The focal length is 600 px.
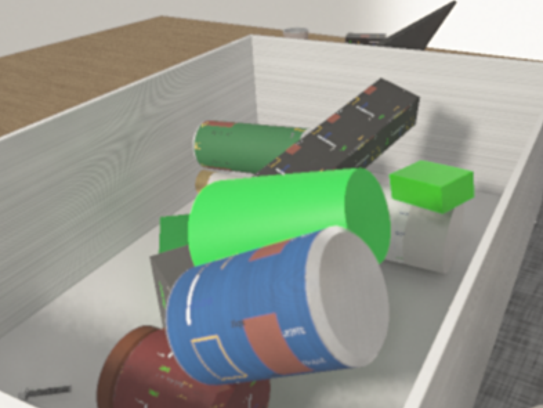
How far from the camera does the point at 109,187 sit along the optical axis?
2.055 ft

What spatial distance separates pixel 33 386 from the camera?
1.598ft

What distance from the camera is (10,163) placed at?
1.702 ft

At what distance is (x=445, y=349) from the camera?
26.0 centimetres

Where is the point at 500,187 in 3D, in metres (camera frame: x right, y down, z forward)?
(0.283, -0.021, 0.719)

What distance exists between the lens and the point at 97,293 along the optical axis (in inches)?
23.37

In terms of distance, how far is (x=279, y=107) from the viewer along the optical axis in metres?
0.83

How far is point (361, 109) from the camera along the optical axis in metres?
0.56

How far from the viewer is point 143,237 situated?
68.5 cm

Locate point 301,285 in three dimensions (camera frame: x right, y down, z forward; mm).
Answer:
(15, 39, 284)

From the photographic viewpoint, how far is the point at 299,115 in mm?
822

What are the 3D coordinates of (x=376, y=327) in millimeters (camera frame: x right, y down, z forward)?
(56, 65, 312)
